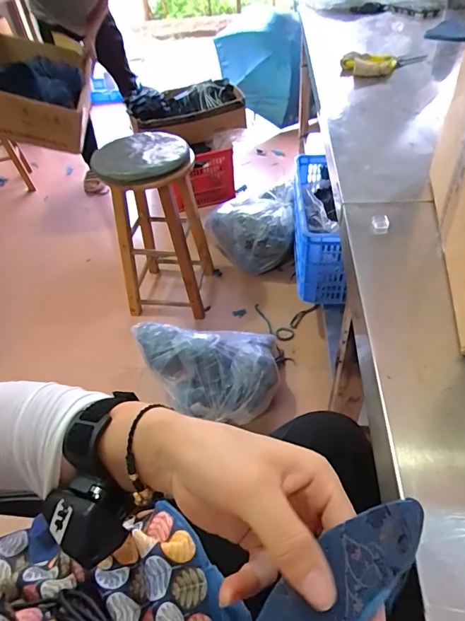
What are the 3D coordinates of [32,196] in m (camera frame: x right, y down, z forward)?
(-1.173, -0.664, 2.421)

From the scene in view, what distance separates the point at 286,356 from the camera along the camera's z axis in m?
1.431

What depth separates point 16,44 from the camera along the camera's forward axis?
68.16 inches

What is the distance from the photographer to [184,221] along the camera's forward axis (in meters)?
1.536

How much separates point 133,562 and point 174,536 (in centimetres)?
5.9

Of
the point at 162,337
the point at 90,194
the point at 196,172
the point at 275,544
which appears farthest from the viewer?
the point at 90,194

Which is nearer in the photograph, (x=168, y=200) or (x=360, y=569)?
(x=360, y=569)

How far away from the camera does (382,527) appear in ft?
0.643

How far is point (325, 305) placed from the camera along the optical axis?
54.01 inches

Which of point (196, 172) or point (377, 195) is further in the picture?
point (196, 172)

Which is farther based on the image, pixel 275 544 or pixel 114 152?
pixel 114 152

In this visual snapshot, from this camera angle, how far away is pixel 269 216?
154.1 centimetres

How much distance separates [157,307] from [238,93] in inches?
48.15

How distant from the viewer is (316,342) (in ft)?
4.668

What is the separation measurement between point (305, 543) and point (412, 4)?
1843mm

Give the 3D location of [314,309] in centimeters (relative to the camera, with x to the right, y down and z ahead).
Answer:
(30.7, -0.4, 155.6)

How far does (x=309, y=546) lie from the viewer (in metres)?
0.177

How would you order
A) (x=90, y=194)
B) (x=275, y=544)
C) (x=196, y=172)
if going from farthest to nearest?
(x=90, y=194) → (x=196, y=172) → (x=275, y=544)

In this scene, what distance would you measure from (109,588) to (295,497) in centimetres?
30.5

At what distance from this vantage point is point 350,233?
0.518 m

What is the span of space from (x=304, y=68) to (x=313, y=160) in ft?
3.207

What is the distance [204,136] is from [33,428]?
195.6 cm

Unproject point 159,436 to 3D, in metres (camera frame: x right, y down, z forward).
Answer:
(-0.043, 0.074, 0.243)
